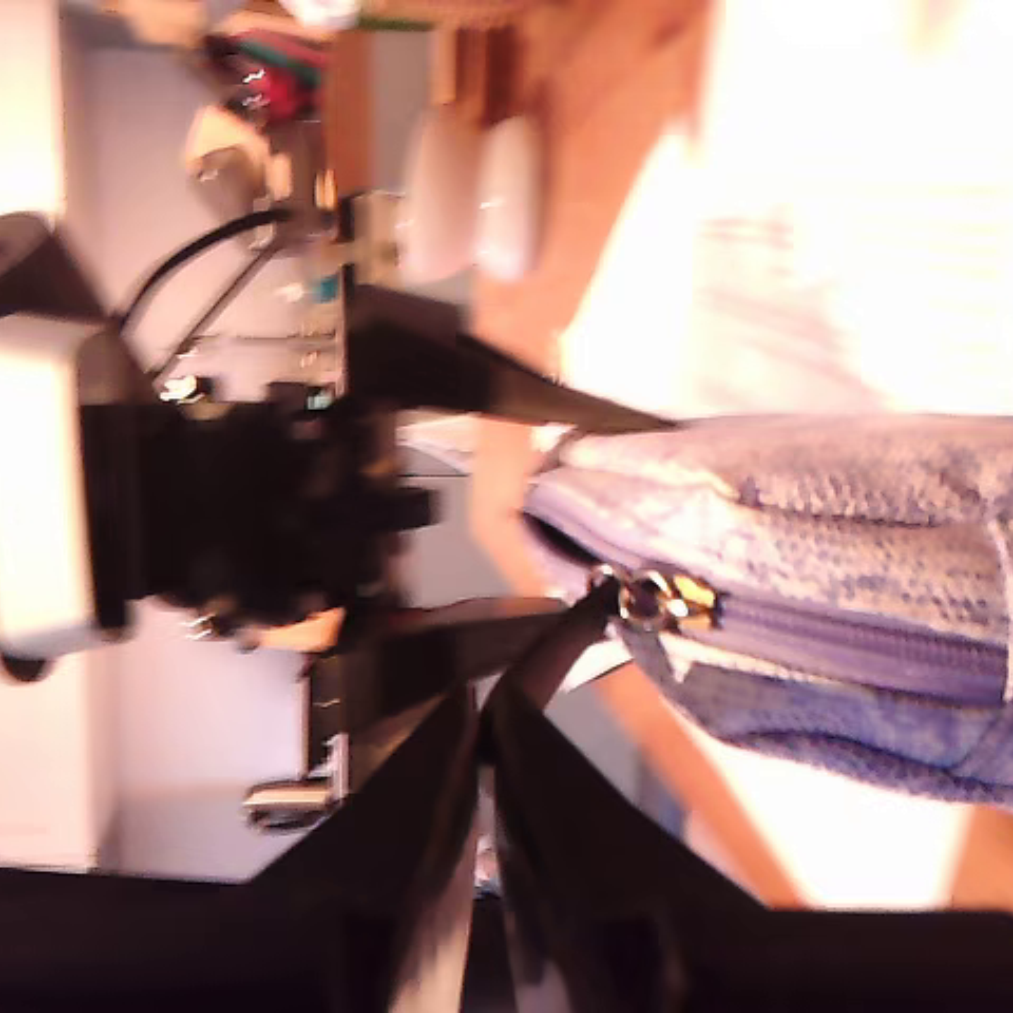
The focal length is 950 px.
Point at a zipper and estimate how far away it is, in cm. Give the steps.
Pixel: (838, 644)
Endpoints: (589, 569), (1006, 695)
Size in the image = sqrt((1006 - 589)^2 + (695 - 569)^2) = 436 px
Actual size ≈ 9.0 cm
Depth = focal length * actual size / size in the image = 950 * 9.0 / 436 = 19.6 cm
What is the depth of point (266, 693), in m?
2.770
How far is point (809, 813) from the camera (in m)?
0.310
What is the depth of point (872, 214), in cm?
27.7
